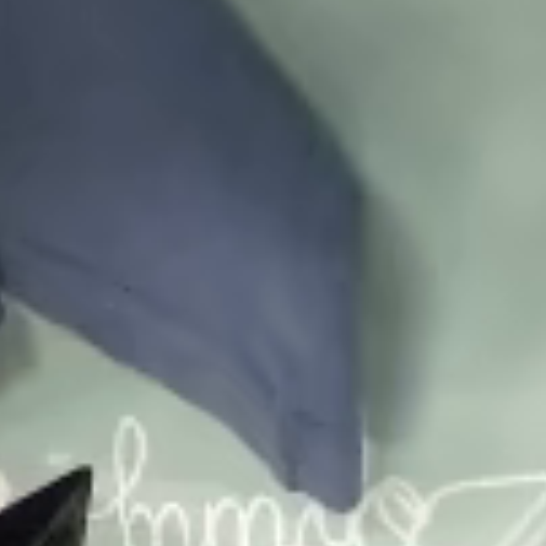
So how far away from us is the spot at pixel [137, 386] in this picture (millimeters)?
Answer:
273 mm.
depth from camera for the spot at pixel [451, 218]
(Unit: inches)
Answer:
7.9 in.
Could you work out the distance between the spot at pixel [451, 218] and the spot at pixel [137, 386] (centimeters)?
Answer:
9.9 cm.
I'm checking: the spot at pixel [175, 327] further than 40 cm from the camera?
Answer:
No.
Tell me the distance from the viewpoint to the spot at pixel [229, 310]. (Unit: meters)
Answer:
0.242 m.
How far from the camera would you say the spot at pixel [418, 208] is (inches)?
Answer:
8.1 in.
